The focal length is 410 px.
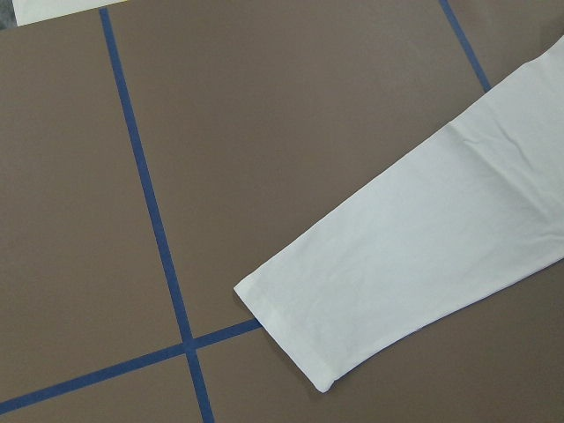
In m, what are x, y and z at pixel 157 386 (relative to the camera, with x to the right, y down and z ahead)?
(-0.115, 0.159, 0.377)

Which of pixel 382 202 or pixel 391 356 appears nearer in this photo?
pixel 391 356

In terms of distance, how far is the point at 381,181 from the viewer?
0.440 metres

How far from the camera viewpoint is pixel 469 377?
0.393m

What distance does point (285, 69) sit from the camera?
0.469 meters

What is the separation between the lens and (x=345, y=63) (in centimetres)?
47.5

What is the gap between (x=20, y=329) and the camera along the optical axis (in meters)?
0.383

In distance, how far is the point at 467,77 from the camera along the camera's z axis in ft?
1.572

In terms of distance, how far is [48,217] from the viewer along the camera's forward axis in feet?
1.349

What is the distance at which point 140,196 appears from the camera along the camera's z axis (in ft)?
1.383

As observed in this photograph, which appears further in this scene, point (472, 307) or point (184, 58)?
point (184, 58)

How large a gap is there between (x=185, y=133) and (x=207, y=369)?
0.795 ft

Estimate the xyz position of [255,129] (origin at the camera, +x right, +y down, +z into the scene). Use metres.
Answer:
(-0.030, -0.093, 0.448)

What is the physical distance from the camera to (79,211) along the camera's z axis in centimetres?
41.4

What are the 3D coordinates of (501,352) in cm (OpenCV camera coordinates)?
(21.5, 13.6, 40.0)

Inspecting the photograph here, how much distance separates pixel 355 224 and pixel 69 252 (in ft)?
0.945

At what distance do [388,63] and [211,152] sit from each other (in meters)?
0.231

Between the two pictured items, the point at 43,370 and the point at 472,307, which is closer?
the point at 43,370

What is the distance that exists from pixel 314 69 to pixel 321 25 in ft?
0.195

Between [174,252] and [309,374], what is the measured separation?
0.176m

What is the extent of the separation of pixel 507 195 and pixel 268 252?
10.44 inches
